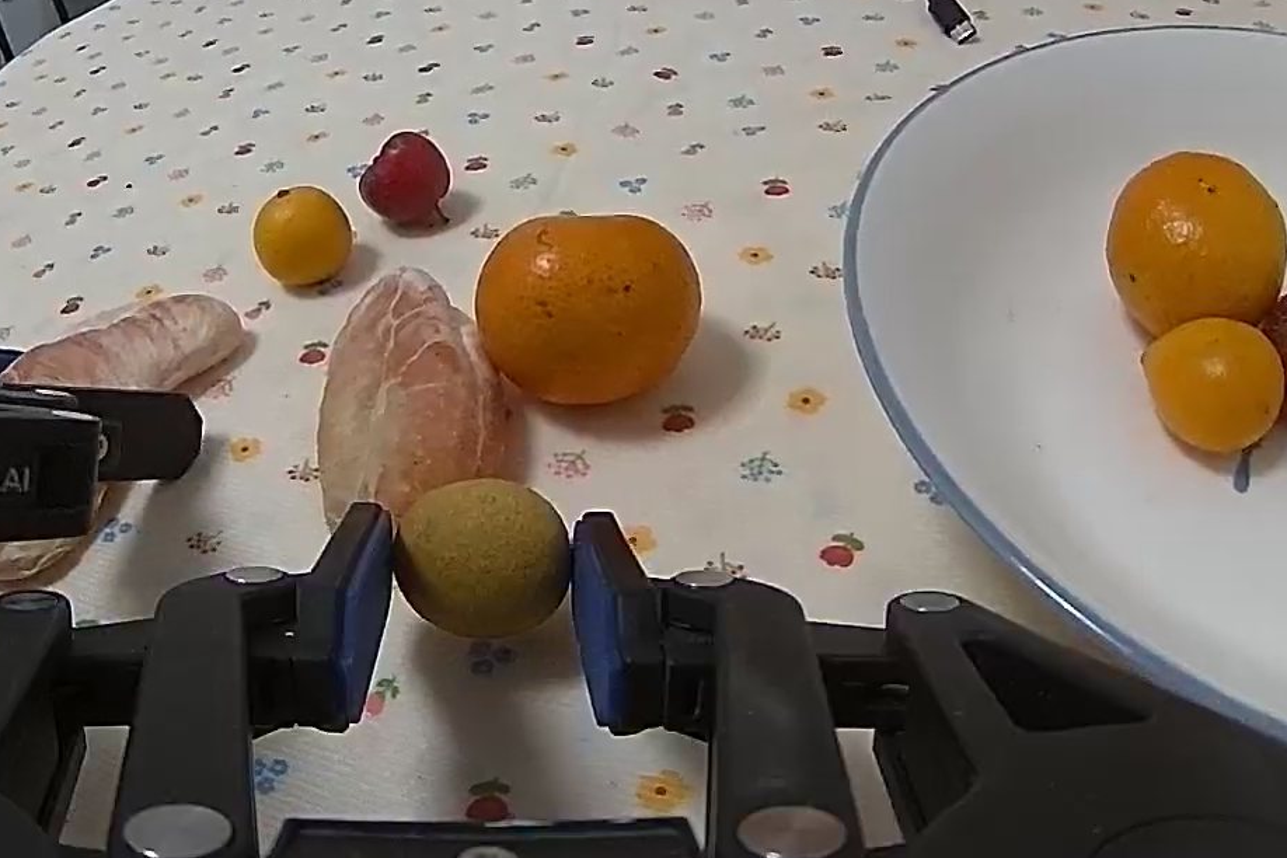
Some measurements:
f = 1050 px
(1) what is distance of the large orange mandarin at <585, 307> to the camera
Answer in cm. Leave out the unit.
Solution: 19.1
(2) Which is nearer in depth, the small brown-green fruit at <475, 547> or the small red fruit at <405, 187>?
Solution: small brown-green fruit
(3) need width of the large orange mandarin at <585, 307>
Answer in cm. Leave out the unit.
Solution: 4.3
